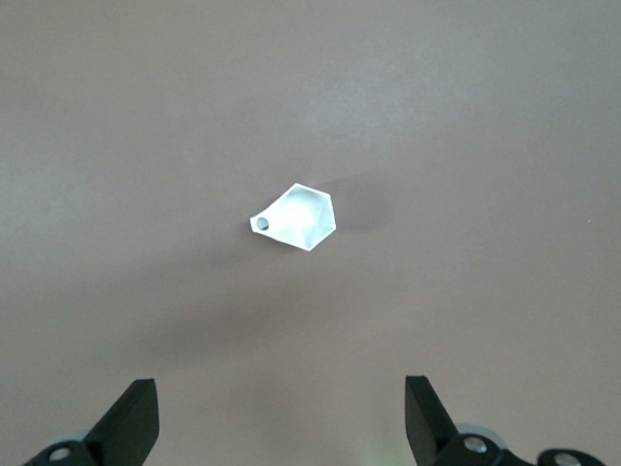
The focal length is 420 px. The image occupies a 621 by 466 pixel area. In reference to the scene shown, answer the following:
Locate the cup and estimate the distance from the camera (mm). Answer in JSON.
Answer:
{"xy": [297, 217], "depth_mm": 576}

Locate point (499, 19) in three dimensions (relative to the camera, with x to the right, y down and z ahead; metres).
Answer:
(0.260, -0.294, 0.572)

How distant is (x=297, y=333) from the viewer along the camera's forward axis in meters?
0.654

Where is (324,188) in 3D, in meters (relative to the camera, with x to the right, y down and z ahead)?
(0.020, -0.064, 0.616)

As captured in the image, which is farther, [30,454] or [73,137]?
[30,454]

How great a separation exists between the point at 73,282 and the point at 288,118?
41.3 centimetres

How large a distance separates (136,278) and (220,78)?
0.322 m

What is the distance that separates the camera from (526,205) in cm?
61.5

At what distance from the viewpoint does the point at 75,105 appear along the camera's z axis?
59.9 cm

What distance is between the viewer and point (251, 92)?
59.3 cm

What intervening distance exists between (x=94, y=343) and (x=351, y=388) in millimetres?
413

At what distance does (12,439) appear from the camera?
0.689m

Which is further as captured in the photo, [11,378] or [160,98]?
[11,378]

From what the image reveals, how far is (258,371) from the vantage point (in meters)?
0.665

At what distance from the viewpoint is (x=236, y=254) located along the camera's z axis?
634 millimetres

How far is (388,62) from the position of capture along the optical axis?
0.584m

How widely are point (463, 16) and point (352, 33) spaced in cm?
15.3

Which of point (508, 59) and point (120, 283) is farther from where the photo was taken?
point (120, 283)
